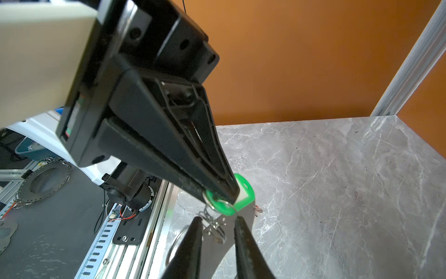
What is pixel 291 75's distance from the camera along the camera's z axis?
0.498m

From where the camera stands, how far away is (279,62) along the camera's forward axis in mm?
472

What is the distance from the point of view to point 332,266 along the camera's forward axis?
29.3cm

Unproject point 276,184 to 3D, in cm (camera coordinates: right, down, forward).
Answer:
(15.7, 12.4, 41.5)

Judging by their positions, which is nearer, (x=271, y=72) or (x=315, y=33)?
(x=315, y=33)

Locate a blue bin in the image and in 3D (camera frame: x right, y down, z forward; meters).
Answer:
[31, 147], at (-0.704, 0.045, 0.591)

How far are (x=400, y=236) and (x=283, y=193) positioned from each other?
0.218 meters

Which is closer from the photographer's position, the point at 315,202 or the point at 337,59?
the point at 315,202

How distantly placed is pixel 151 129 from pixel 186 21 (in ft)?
0.178

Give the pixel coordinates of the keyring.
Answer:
(216,228)

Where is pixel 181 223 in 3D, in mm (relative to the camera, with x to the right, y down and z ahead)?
(-86, 203, 380)

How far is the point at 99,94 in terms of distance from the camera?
0.074 meters

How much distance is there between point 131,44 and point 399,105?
763 mm

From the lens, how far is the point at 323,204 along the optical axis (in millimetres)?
368

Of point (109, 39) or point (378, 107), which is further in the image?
point (378, 107)

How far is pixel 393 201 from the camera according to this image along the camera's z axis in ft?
1.155

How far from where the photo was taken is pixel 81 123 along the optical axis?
0.275 feet

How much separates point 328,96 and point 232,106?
0.330 m

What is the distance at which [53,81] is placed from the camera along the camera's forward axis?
7.2 centimetres
